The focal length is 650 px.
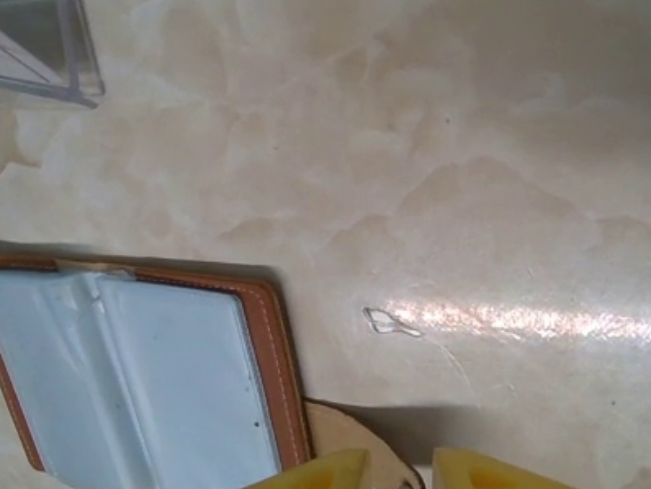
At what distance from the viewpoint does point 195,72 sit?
177mm

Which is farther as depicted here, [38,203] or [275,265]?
[38,203]

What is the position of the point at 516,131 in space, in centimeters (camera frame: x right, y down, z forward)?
(4.1, -2.4, 13.4)

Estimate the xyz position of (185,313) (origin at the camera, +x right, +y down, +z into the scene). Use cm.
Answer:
(-4.1, 2.0, 19.9)

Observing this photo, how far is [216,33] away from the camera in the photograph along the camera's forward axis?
169mm

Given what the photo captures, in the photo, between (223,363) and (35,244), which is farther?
(35,244)

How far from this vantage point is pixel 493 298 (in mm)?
152

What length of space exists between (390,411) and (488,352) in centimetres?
4.0

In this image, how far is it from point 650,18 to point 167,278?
15.5cm

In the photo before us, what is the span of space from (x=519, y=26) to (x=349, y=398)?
0.380 ft

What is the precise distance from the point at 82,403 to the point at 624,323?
0.192 m

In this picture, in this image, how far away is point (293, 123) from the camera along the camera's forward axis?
16.5 centimetres

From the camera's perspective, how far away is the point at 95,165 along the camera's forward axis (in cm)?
21.5

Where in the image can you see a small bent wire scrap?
[391, 321]

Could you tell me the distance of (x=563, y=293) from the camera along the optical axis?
5.57 inches

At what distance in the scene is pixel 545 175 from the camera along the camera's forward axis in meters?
0.134

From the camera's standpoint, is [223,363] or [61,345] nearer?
[223,363]

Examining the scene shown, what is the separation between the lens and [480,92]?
0.135 m
